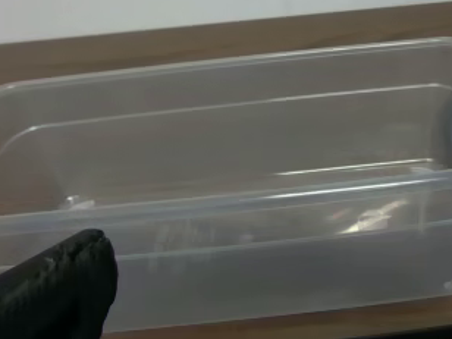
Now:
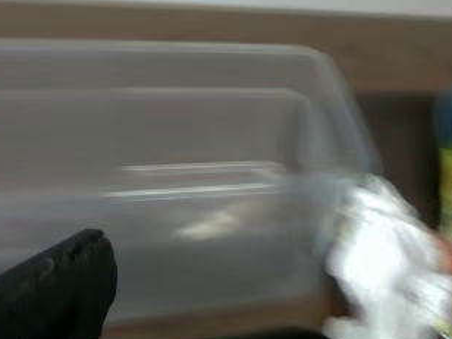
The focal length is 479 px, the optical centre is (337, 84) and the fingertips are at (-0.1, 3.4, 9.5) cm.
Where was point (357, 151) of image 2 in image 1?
out of view
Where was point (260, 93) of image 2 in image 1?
[406, 88]
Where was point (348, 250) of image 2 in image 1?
out of view
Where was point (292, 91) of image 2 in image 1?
[439, 84]
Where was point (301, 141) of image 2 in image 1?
out of view
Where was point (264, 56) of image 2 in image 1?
[408, 50]
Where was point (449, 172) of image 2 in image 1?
out of view
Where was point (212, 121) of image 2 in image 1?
[359, 121]
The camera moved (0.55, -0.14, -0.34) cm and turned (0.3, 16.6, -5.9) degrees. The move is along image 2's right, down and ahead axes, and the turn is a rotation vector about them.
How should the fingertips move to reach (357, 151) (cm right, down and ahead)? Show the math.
Same point in image 1: out of view, so can't triangulate
Depth ≈ 23.0 cm
Right of the camera = (x − centre x) × depth / focal length = (357 − 337) × 23.0 / 479 = 1.0 cm
Down from the camera = (y − centre y) × depth / focal length = (151 − 84) × 23.0 / 479 = 3.2 cm
Offset = (right, down, depth) − fingertips = (1.0, 3.2, 23.0) − (-0.1, 3.4, 9.5) = (1.1, -0.2, 13.5) cm
Between the fingers? no
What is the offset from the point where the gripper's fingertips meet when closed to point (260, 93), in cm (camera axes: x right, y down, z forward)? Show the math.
Same point in image 1: (406, 88)
Lens distortion: small
With the camera's turn undone = (406, 88) rotated by (-0.3, -16.6, 5.9) degrees = (266, 90)
Parallax in x = 266 − 260 = 6 px, too small to triangulate
Depth ≈ 32.7 cm
Right of the camera = (x − centre x) × depth / focal length = (260 − 337) × 32.7 / 479 = -5.3 cm
Down from the camera = (y − centre y) × depth / focal length = (93 − 84) × 32.7 / 479 = 0.6 cm
Offset = (right, down, depth) − fingertips = (-5.3, 0.6, 32.7) − (-0.1, 3.4, 9.5) = (-5.2, -2.8, 23.2) cm
Between the fingers? no
